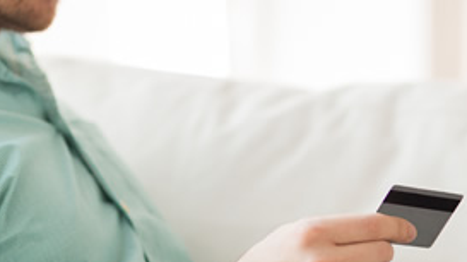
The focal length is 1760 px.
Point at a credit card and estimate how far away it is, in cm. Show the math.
Location: (421, 211)
Endpoints: (384, 199), (449, 218)
Apparent size = sqrt((449 - 384)^2 + (218 - 199)^2) = 68 px
Real size ≈ 5.6 cm
Distance from the camera = focal length * real size / apparent size = 1760 * 5.6 / 68 = 144.9 cm
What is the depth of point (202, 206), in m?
2.062
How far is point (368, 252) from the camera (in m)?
1.455
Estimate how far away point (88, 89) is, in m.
2.134
